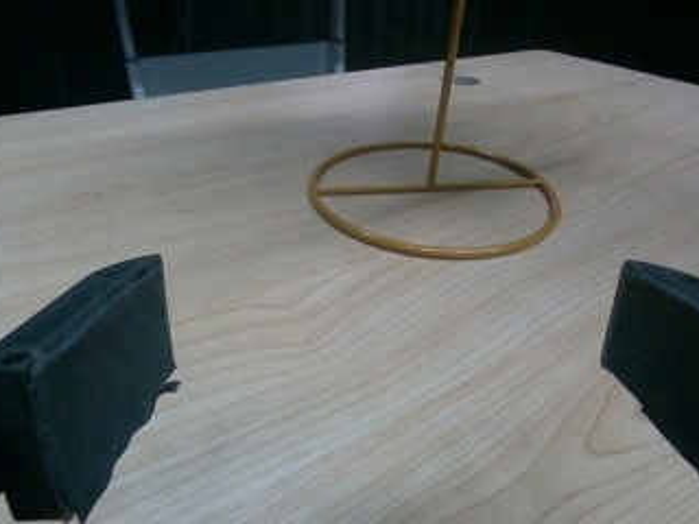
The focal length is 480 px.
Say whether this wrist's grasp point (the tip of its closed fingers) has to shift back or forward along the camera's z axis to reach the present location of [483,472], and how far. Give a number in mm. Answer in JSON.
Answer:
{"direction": "forward", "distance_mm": 36}

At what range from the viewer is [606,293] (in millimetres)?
229

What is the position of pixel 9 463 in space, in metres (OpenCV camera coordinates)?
(-0.043, 0.026, 0.059)

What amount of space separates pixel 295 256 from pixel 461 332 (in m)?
0.09

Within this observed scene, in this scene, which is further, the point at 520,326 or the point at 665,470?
the point at 520,326

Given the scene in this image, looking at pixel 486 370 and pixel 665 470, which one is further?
pixel 486 370

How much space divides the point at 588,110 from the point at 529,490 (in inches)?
17.34

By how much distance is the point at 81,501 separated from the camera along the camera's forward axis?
65 millimetres

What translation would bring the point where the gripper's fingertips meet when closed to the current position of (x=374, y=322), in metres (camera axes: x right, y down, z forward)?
(0.003, 0.019, 0.094)

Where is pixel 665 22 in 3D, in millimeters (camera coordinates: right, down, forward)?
(834, -633, 1256)

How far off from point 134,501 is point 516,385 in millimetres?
135

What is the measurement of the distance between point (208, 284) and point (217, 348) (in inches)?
1.72

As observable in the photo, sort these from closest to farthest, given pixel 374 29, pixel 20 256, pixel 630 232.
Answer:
1. pixel 20 256
2. pixel 630 232
3. pixel 374 29

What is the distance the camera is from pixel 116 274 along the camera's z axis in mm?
82

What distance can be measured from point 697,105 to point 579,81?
0.409ft

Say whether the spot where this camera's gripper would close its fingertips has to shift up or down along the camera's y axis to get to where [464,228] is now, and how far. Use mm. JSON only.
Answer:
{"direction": "up", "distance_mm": 27}

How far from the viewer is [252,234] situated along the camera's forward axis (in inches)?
10.38

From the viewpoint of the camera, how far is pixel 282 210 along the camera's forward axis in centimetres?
28.8

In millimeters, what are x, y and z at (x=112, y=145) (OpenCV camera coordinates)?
(-186, -92, 368)

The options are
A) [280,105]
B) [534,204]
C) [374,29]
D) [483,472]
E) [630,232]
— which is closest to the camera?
[483,472]

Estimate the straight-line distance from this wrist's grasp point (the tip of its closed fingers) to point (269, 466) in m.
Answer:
0.07

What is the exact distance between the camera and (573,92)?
0.53 m

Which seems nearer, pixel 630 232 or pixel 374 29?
pixel 630 232

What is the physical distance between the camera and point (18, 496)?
6.1 centimetres

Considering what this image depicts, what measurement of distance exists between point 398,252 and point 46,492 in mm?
207

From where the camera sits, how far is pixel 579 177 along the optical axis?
1.117 feet

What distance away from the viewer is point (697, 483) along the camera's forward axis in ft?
0.49
